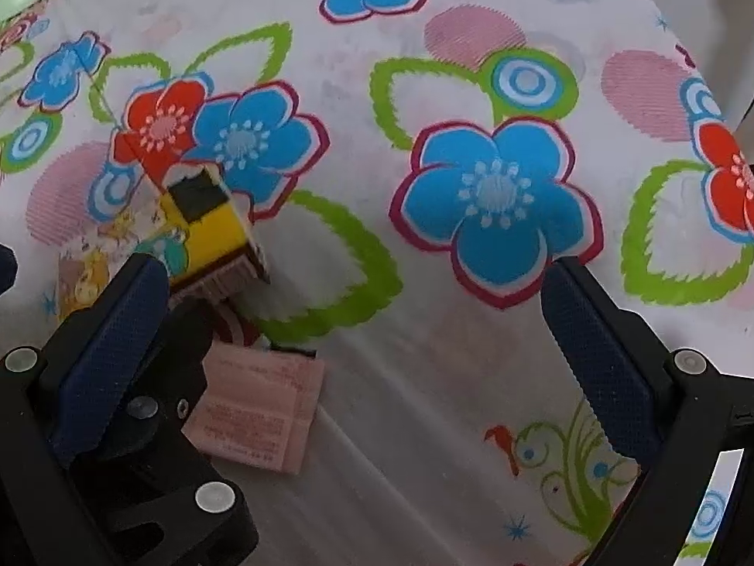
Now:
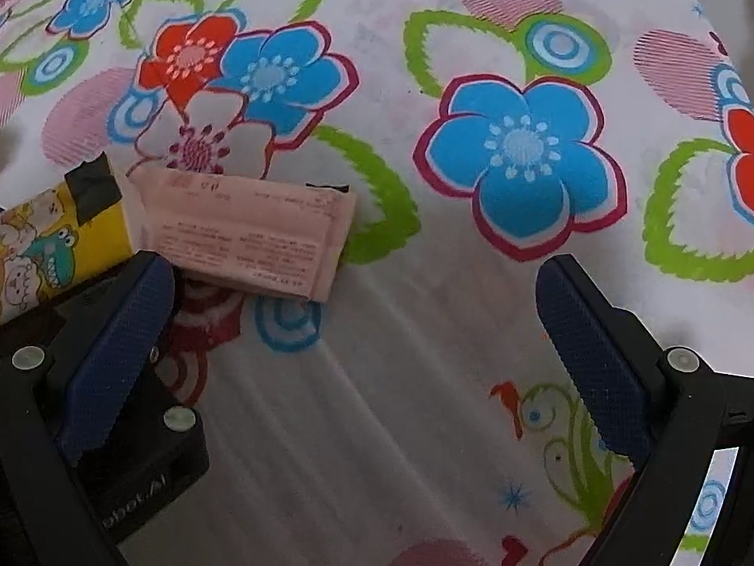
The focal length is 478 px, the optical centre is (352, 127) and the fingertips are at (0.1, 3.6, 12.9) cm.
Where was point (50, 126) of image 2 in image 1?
[33, 205]
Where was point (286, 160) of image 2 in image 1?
[266, 229]
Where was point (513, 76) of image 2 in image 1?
[481, 120]
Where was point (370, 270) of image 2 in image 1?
[358, 332]
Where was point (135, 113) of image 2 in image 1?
[113, 189]
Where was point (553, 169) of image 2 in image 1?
[528, 212]
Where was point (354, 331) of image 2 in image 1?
[348, 392]
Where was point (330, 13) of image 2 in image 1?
[295, 70]
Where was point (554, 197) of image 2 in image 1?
[531, 241]
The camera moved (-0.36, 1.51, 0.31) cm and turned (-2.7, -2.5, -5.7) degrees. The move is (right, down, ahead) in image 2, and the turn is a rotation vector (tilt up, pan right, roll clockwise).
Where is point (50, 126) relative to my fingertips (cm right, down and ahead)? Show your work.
Same point in image 1: (33, 205)
Lens distortion: too large to triangulate
Depth ≈ 21.1 cm
Right of the camera ≈ -15.5 cm
Down from the camera ≈ 0.0 cm
Offset = (right, down, depth) - fingertips = (-15.5, 0.0, 21.1) - (0.1, 3.6, 12.9) = (-15.6, -3.6, 8.2) cm
Between the fingers? no
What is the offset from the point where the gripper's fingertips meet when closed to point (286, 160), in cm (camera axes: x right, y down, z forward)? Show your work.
Same point in image 1: (266, 229)
Lens distortion: small
With the camera's turn undone = (266, 229) rotated by (2.7, 2.5, 5.7) degrees = (280, 197)
Parallax in y = 197 - 160 = 37 px
Pixels from centre = 197 - 127 = 70 px
Depth = (focal length × move down - pixels from centre × move ahead) / parallax = (478 × 1.51 - 70 × 0.31) / 37 = (721.78 - 21.7) / 37 = 700.08 / 37 = 18.9 cm
Right of the camera = (x - centre x) × depth / focal length = (286 - 352) × 18.9 / 478 = -2.6 cm
Down from the camera = (y - centre y) × depth / focal length = (160 - 127) × 18.9 / 478 = 1.3 cm
Offset = (right, down, depth) - fingertips = (-2.6, 1.3, 18.9) - (0.1, 3.6, 12.9) = (-2.7, -2.3, 6.0) cm
Between the fingers? no
